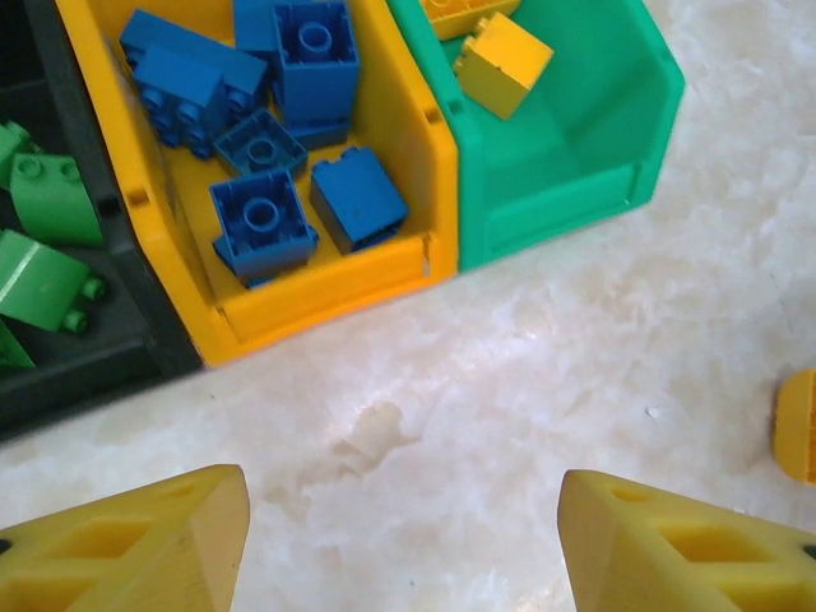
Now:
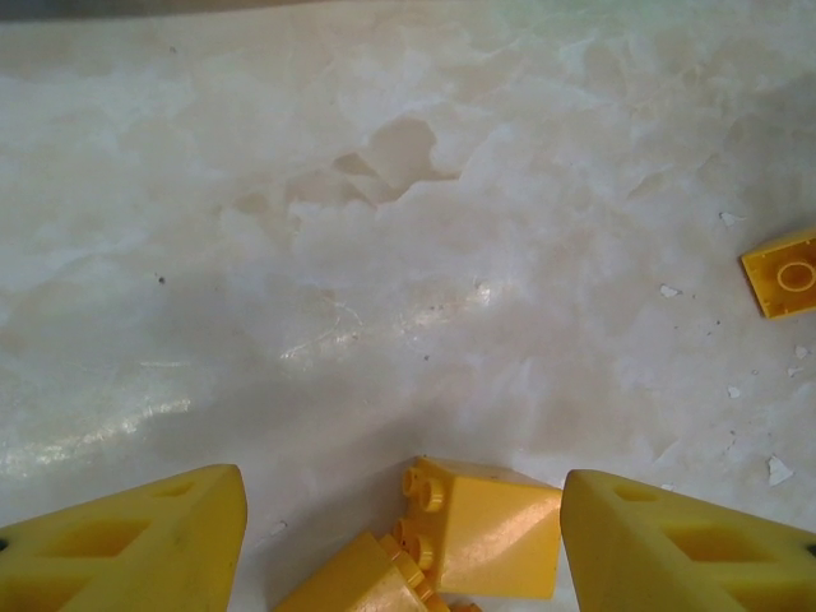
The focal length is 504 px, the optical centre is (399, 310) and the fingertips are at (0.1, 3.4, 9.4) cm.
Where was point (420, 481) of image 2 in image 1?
out of view
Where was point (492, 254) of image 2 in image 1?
[454, 492]
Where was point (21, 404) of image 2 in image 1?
out of view
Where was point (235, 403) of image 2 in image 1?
out of view
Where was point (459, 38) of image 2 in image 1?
[412, 328]
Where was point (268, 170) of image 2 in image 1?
[284, 467]
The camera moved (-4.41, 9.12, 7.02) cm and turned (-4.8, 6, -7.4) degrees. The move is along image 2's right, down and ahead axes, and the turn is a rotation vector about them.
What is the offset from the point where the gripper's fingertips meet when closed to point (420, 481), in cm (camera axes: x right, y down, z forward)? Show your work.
In image 1: out of view, so can't triangulate
Depth by eye ≈ 15.4 cm
Right of the camera = (x − centre x) × depth ÷ focal length = (420 − 399) × 15.4 ÷ 504 = 0.6 cm
Down from the camera = (y − centre y) × depth ÷ focal length = (481 − 310) × 15.4 ÷ 504 = 5.2 cm
From the fingertips = (right, down, depth) − fingertips = (0.6, 5.2, 15.4) − (0.1, 3.4, 9.4) = (0.5, 1.8, 6.0) cm
If I closed now, would that point be between the fingertips? no
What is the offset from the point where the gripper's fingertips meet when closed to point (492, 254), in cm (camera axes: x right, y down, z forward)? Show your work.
In image 1: (454, 492)
Lens distortion: small
Without the rotation = (454, 492) rotated by (4.8, -6, 7.4) degrees = (380, 447)
Shift in y = 447 − 254 = 193 px
Pixels from centre = 447 − 310 = 137 px
Depth = (focal length × move down − pixels from centre × move ahead) ÷ shift = (504 × 9.12 − 137 × 7.02) ÷ 193 = (4596.48 − 961.74) ÷ 193 = 3634.74 ÷ 193 = 18.8 cm
Right of the camera = (x − centre x) × depth ÷ focal length = (492 − 399) × 18.8 ÷ 504 = 3.5 cm
Down from the camera = (y − centre y) × depth ÷ focal length = (254 − 310) × 18.8 ÷ 504 = -2.1 cm
From the fingertips = (right, down, depth) − fingertips = (3.5, -2.1, 18.8) − (0.1, 3.4, 9.4) = (3.4, -5.5, 9.4) cm
If I closed now, would that point be between the fingertips? no
